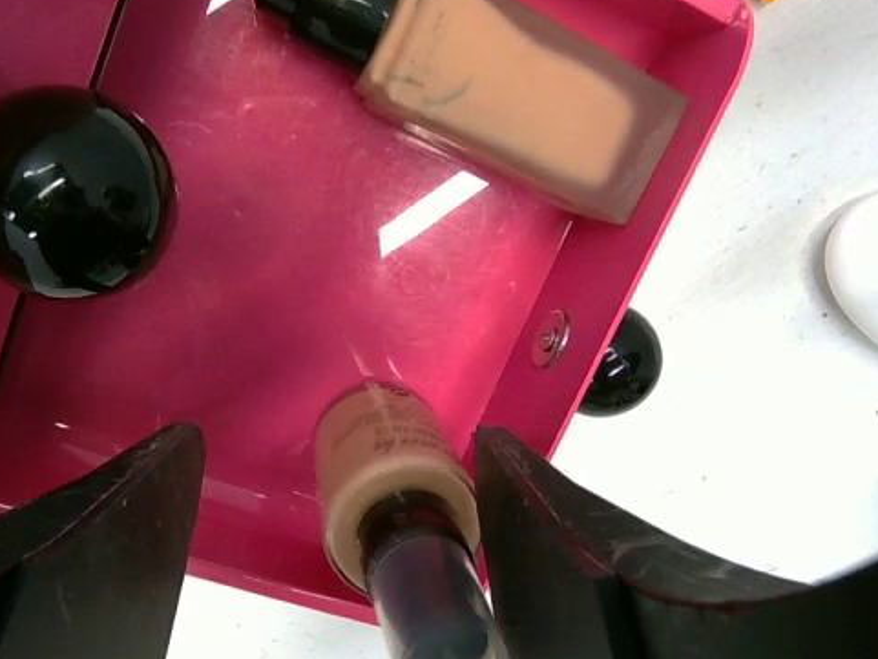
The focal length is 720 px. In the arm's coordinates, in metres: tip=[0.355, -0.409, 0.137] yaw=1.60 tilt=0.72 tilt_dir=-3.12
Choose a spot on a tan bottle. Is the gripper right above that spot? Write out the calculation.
Tan bottle: pixel (402, 533)
Spot straight below the gripper: (341, 390)
Gap right in the image ≈ 0.014 m
Gap up in the image ≈ -0.018 m
Image right, in the arm's axes = (cos(yaw), sin(yaw)) = (cos(1.60), sin(1.60)) = (-0.029, 1.000)
Image up, in the arm's axes = (-sin(yaw), cos(yaw)) = (-1.000, -0.029)
Move = gap right × image right + gap up × image up = 0.014 × (-0.029, 1.000) + (-0.018) × (-1.000, -0.029) = (0.018, 0.015) m
New position = tip + move = (0.355, -0.409) + (0.018, 0.015) = (0.373, -0.394) m
Distance to move = √(0.018² + 0.015²) = 0.023 m
Lined up (within 0.02 m)? 0.023 ≥ 0.02, so no
